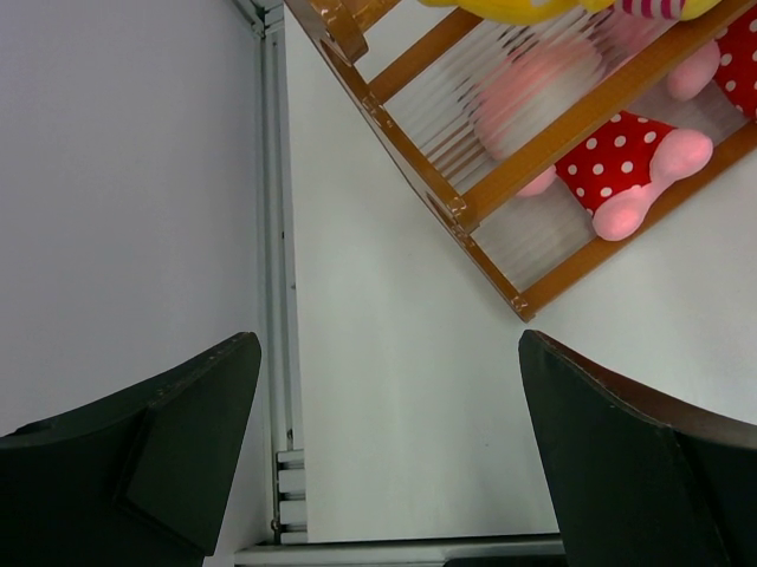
<question>left or right for the pink dotted toy at (616, 158)</question>
<answer>Right.</answer>
<question>how far forward along the tool axis is the pink dotted toy at (616, 158) relative to the finger tips
Round it.</question>
<answer>21 cm.</answer>
